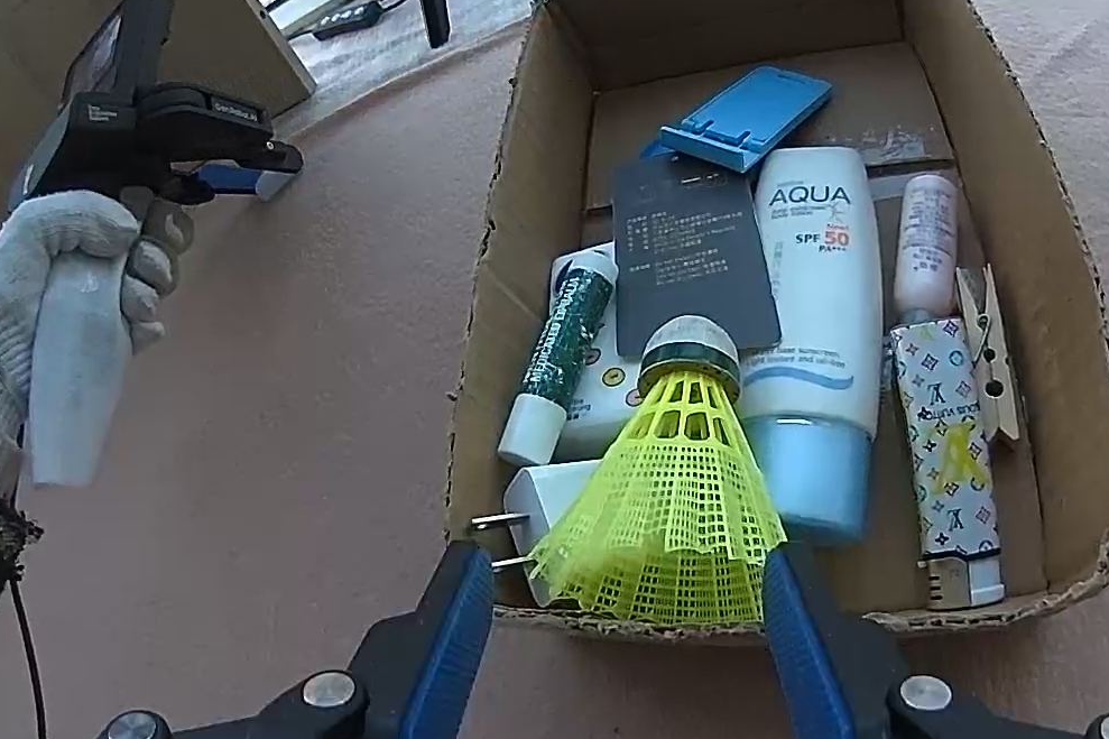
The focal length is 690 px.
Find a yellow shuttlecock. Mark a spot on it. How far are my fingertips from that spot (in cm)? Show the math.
Where the fingertips would meet: at (629, 571), depth ≈ 12.9 cm
Yellow shuttlecock: at (675, 486), depth ≈ 14.8 cm
Forward = object depth - fingertip depth = 14.8 - 12.9 = 1.9 cm
Right of the fingertips ≈ 1.0 cm
Down from the fingertips ≈ -1.4 cm
Total distance = sqrt(forward^2 + right^2 + down^2) = sqrt(1.9^2 + 1.0^2 + (-1.4)^2) = 2.6 cm
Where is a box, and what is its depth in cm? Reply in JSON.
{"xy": [1087, 321], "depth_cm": 14.6}
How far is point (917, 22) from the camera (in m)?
0.25
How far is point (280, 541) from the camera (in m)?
0.27
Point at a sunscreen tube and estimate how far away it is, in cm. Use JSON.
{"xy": [818, 297], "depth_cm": 19.6}
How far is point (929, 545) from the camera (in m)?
0.17
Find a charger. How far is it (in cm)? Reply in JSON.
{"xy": [544, 497], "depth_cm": 17.9}
